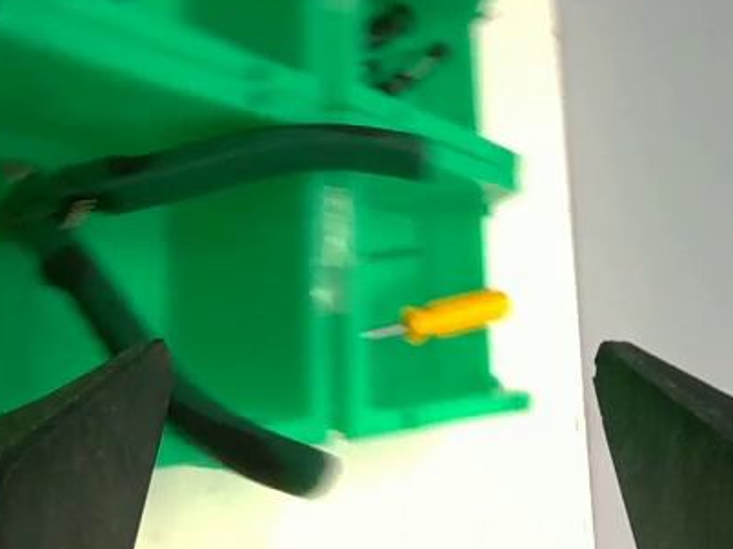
[request] So how far away from us is point (350, 331) in this picture? No need to be exact.
[reply] 26 centimeters
[request] Which is closer to the camera if you compare point (650, 529) and point (453, 428)?
[reply] point (650, 529)
[request] Tell me whether point (652, 428) is closer to the camera than point (366, 535). True or false?
[reply] true
[request] Need depth of point (675, 500) from the camera. No need to be exact.
[reply] 11 centimeters
[request] Along the viewing direction, how far away is point (501, 149)? No need to be exact.
[reply] 36 centimeters
